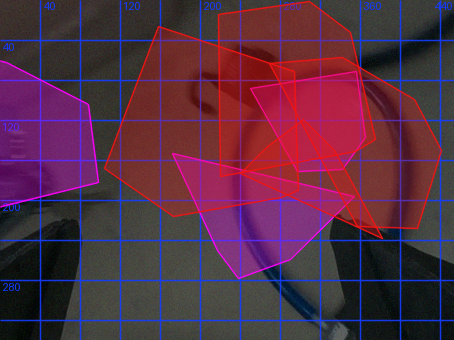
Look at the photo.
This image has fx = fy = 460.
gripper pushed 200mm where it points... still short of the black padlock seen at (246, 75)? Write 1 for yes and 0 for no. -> 1
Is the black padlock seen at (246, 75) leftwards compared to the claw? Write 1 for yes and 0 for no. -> 0
